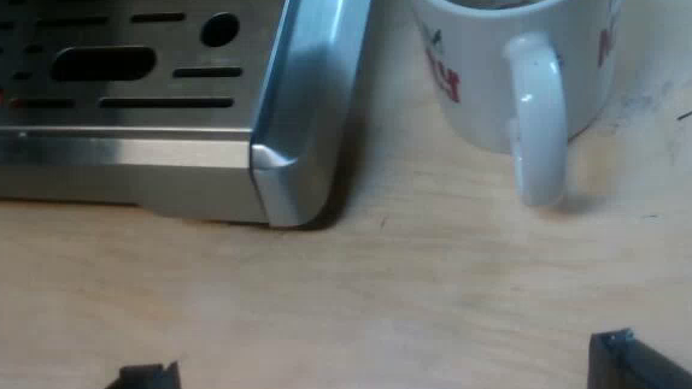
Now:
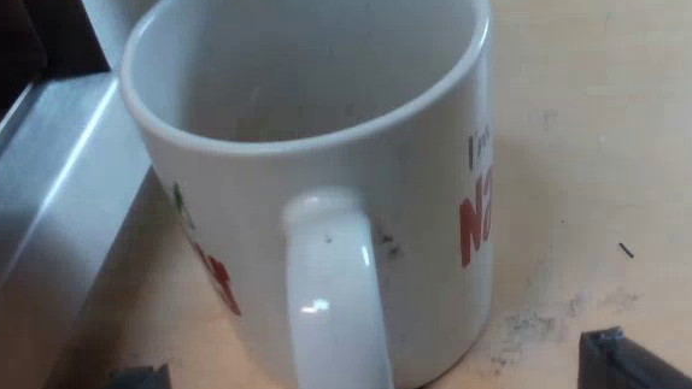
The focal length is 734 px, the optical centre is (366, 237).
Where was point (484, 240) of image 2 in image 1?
[611, 49]
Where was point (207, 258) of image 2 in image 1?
[446, 70]
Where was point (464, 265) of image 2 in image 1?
[599, 67]
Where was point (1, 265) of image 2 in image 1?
[320, 77]
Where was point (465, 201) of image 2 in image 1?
[604, 30]
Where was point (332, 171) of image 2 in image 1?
[534, 23]
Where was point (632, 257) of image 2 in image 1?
out of view
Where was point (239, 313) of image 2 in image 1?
[457, 101]
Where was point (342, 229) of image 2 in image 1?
[542, 56]
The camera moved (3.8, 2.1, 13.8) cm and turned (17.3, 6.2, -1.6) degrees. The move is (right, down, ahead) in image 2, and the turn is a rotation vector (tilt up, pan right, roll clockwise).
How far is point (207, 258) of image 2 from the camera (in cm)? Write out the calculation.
In image 1: (446, 70)
Lens distortion: small
Corrected for the turn = (446, 70) rotated by (-17.3, -6.2, 1.6) degrees = (366, 296)
Shift in x = 366 - 207 = 159 px
Pixels from centre = 366 - 366 = 0 px
Depth = (focal length * move right - pixels from centre * move ahead) / shift = (734 * 3.8 - 0 * 13.8) / 159 = (2789.2 - 0) / 159 = 2789.2 / 159 = 17.5 cm
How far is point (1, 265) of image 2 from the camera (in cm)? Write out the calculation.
In image 1: (320, 77)
Lens distortion: small
Corrected for the turn = (320, 77) rotated by (-17.3, -6.2, 1.6) degrees = (242, 299)
Shift in x = 242 - 1 = 241 px
Pixels from centre = 242 - 366 = -124 px
Depth = (focal length * move right - pixels from centre * move ahead) / shift = (734 * 3.8 - (-124) * 13.8) / 241 = (2789.2 - (-1711.2)) / 241 = 4500.4 / 241 = 18.7 cm
